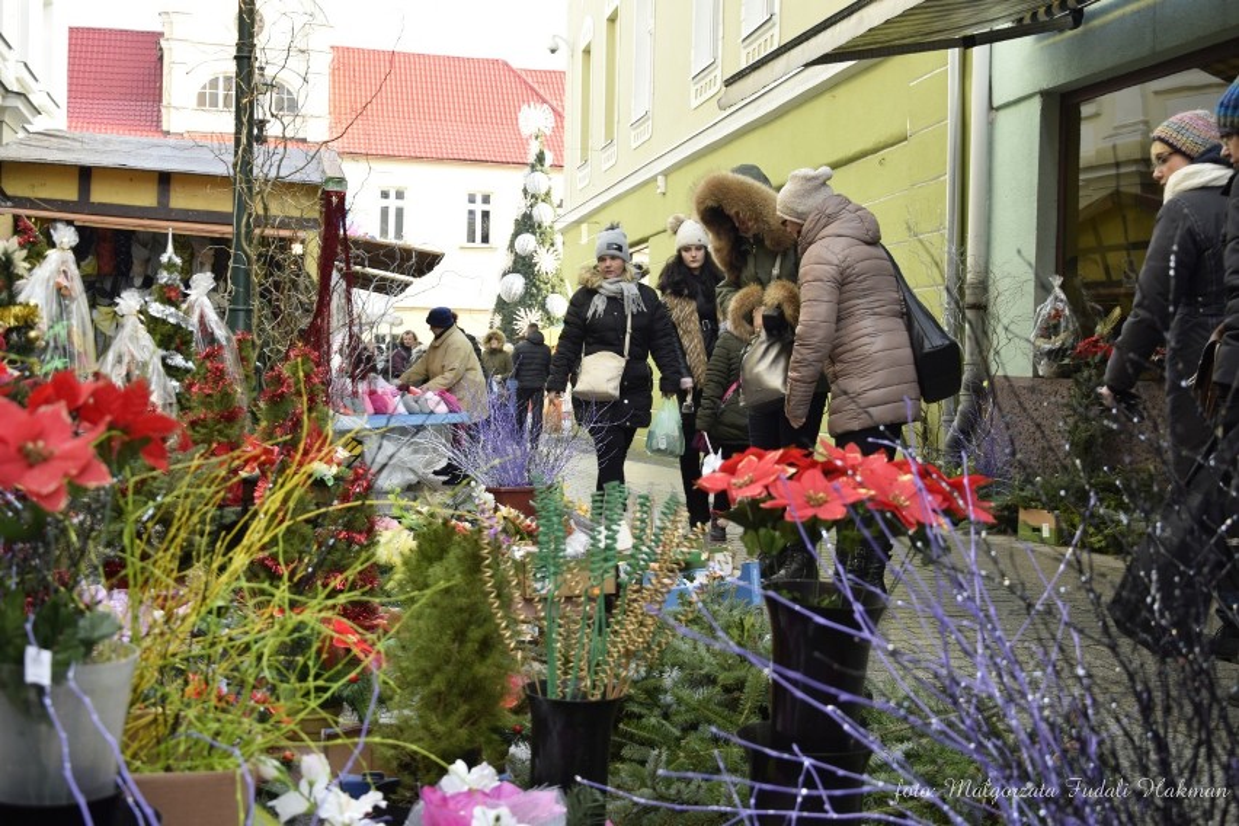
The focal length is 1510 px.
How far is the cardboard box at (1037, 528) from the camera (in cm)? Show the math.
Endpoints: (1017, 526), (1057, 526)
Physical size ≈ 22.0 cm
Size in pixels = 1057 − 1017 = 40 px
Distance = focal length × physical size ÷ size in pixels = 1510 × 22.0 ÷ 40 = 830.5 cm
